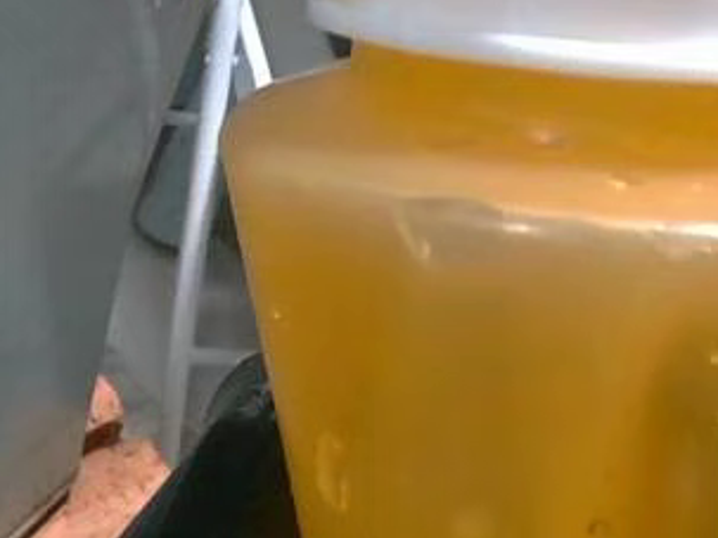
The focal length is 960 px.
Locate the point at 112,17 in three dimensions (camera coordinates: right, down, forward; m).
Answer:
(-0.090, -0.092, 0.364)

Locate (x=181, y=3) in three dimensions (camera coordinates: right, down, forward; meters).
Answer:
(-0.069, -0.103, 0.384)

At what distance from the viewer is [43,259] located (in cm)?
43.4

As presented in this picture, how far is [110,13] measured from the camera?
0.361 meters

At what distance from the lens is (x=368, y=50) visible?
6.4 centimetres

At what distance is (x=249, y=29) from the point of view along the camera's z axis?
715mm

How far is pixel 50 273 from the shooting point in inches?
17.60

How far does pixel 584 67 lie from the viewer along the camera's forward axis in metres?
0.057

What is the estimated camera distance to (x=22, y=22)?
1.104 feet

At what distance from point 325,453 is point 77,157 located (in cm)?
36.8

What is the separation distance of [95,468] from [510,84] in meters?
0.663

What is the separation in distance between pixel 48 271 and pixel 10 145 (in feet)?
0.285

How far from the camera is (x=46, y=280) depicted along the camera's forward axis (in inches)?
17.60

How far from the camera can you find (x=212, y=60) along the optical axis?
71.6cm

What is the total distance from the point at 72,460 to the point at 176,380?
0.651 feet

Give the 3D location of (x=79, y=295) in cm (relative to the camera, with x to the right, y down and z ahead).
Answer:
(-13.6, 1.3, 47.5)
